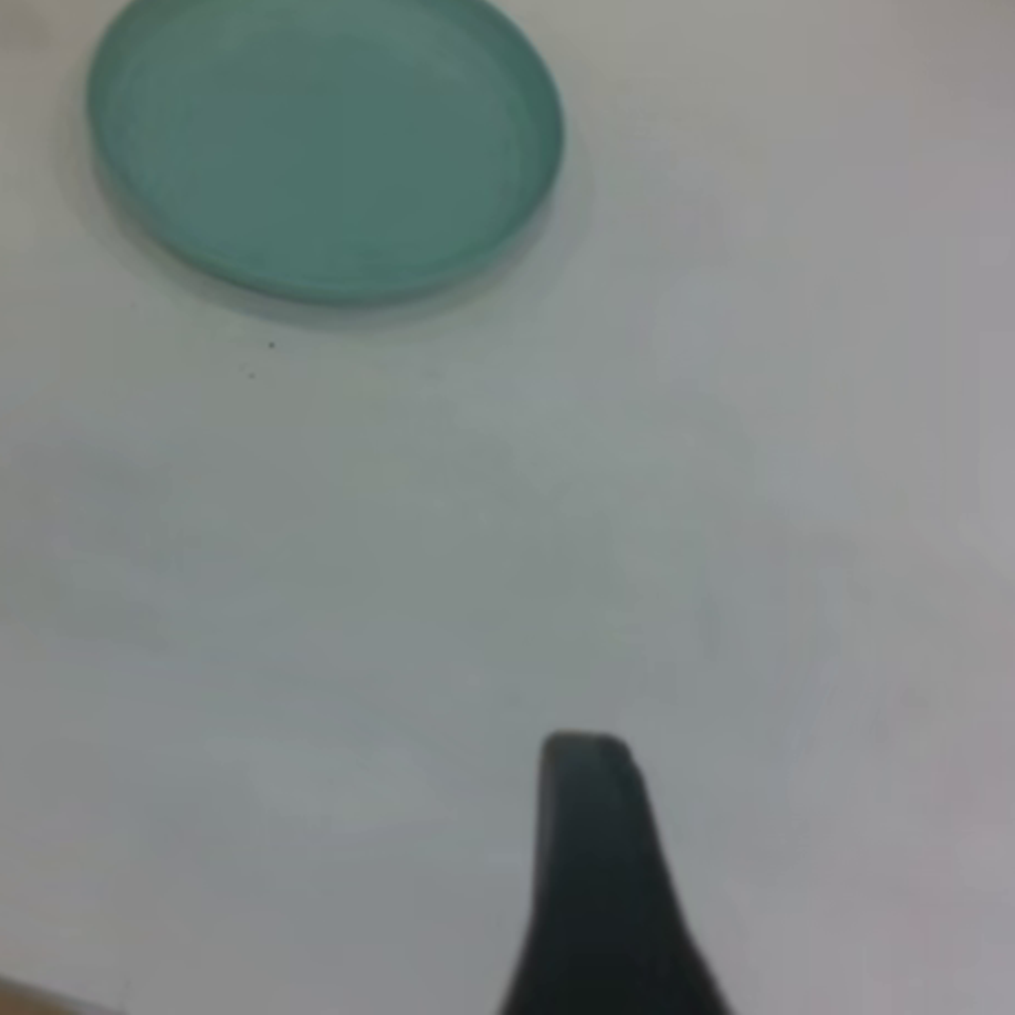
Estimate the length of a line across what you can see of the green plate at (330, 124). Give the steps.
True size ≈ 20.1 cm
Edges: (93, 128), (562, 128)
Size in pixels = 562 - 93 = 469 px
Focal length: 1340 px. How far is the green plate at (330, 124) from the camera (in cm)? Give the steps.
Distance from the camera = focal length · true size / size in pixels = 1340 · 20.1 / 469 = 57.4 cm
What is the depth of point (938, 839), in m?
0.447
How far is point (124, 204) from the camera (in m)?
0.551
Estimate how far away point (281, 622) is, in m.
0.466
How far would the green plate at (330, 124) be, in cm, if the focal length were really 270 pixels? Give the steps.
Distance from the camera = focal length · true size / size in pixels = 270 · 20.1 / 469 = 11.6 cm
